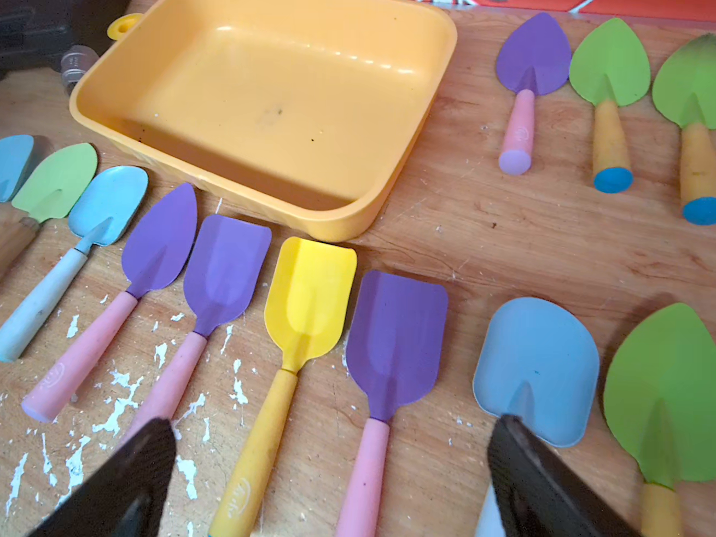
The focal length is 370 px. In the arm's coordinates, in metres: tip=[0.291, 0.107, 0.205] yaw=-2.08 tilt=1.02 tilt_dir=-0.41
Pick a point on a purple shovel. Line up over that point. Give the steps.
Purple shovel: pixel (396, 340)
Spot straight below the gripper: (376, 457)
Error right in the picture ≈ 0.019 m
Error up in the picture ≈ 0.074 m
Picture right, in the arm's axes = (cos(yaw), sin(yaw)) = (cos(-2.08), sin(-2.08)) = (-0.487, -0.873)
Picture up, in the arm's axes = (-sin(yaw), cos(yaw)) = (0.873, -0.487)
Move = error right · picture right + error up · picture up = 0.019 · (-0.487, -0.873) + 0.074 · (0.873, -0.487) = (0.055, -0.053) m
Goal = tip + move = (0.291, 0.107) + (0.055, -0.053) = (0.346, 0.054) m
Distance to move = √(0.055² + (-0.053)²) = 0.076 m
Lined up before the move (within 0.02 m)? 0.076 ≥ 0.02, so no
